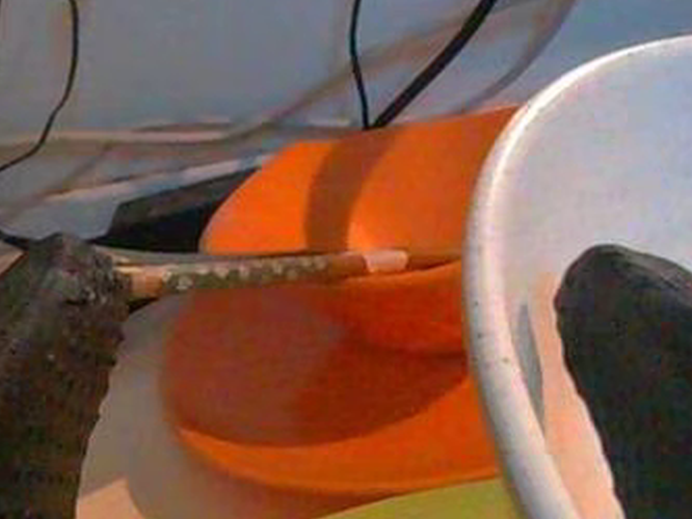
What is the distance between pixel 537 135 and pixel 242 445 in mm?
180

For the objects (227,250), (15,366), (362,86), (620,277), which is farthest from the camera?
(362,86)

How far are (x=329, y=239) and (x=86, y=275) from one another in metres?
0.29

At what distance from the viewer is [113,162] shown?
50.9 centimetres

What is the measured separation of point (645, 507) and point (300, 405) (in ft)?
0.71

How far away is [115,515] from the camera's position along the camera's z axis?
0.27 metres

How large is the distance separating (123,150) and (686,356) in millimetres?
464

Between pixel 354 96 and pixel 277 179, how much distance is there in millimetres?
112

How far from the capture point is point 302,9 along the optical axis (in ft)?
1.53

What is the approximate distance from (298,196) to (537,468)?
0.32 meters

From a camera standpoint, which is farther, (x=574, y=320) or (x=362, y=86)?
(x=362, y=86)

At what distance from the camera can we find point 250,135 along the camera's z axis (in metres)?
0.50

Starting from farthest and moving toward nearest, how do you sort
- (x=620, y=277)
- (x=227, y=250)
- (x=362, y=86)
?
(x=362, y=86)
(x=227, y=250)
(x=620, y=277)

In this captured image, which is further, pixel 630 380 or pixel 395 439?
pixel 395 439

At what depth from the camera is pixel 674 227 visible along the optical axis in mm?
148

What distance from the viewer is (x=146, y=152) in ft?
1.66

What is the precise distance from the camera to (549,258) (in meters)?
0.12

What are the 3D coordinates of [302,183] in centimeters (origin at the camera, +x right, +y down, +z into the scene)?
(-2.1, -3.6, 39.8)

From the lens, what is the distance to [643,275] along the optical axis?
0.09 meters

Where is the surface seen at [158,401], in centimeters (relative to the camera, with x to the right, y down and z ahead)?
(-7.4, 5.6, 33.0)

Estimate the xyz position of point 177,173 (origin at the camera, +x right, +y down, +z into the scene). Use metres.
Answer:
(-0.103, -0.052, 0.506)

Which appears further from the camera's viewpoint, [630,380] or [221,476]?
[221,476]

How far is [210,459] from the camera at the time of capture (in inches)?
10.41
